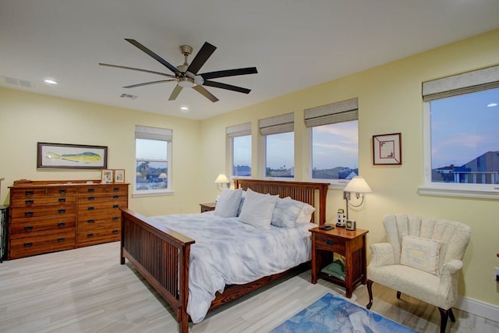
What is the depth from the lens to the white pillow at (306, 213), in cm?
331.1
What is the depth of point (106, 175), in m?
4.63
